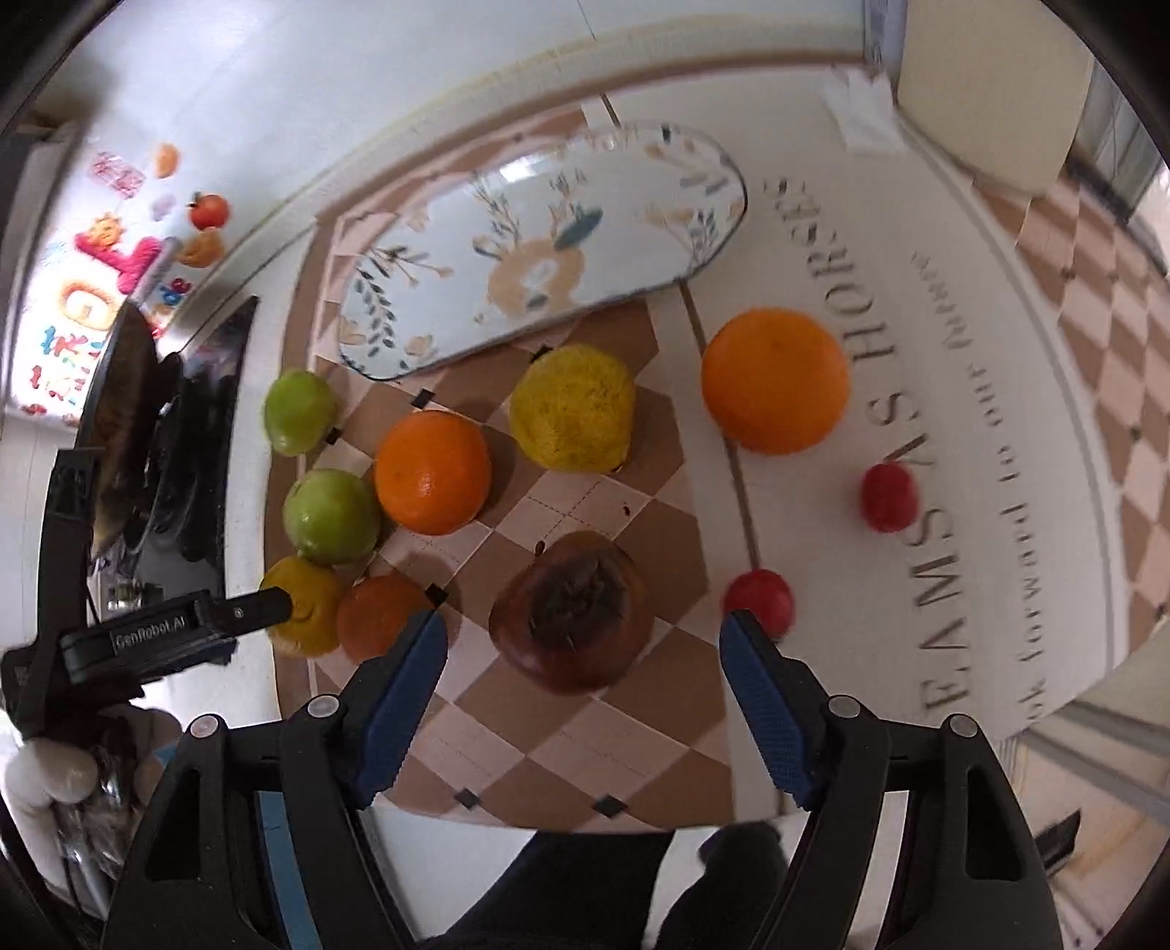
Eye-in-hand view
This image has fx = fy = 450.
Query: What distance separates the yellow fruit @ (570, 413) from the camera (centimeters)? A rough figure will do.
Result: 17
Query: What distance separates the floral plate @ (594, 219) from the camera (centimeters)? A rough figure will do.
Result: 24
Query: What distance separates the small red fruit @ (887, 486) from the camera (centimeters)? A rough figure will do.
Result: 16
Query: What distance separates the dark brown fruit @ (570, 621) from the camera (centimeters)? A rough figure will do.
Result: 15
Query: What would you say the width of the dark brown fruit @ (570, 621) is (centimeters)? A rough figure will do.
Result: 5
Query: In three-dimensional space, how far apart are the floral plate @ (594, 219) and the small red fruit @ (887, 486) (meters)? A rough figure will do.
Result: 0.22
